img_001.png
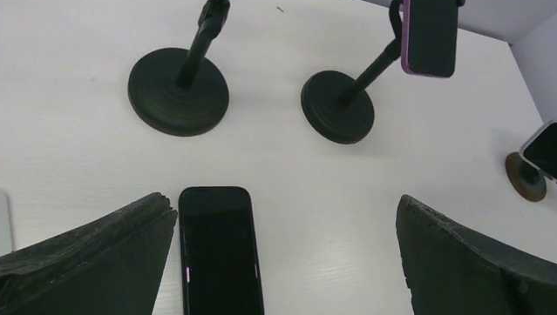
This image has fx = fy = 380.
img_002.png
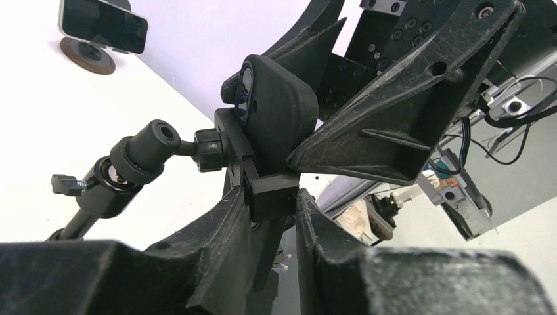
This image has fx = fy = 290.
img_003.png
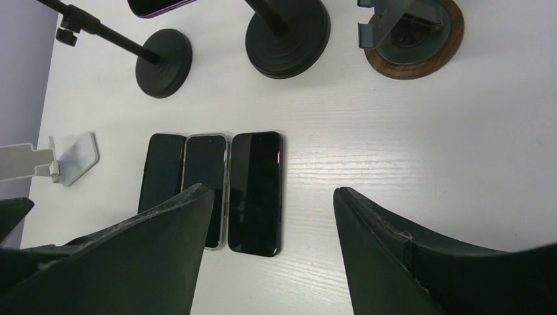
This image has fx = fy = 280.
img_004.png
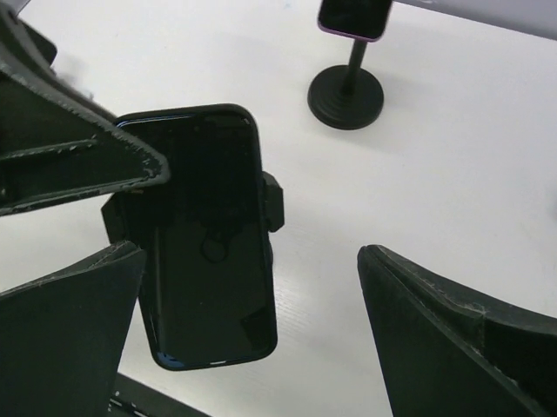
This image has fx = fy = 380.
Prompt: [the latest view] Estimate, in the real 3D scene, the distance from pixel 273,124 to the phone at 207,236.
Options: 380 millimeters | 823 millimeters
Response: 380 millimeters

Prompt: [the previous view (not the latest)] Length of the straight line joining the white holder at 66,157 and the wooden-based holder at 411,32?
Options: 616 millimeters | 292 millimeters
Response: 616 millimeters

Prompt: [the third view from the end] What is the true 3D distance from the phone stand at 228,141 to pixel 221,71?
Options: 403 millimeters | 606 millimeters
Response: 606 millimeters

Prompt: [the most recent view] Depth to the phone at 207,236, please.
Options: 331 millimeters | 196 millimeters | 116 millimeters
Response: 196 millimeters

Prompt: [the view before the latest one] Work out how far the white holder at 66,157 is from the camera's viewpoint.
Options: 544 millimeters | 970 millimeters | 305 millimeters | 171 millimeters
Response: 544 millimeters

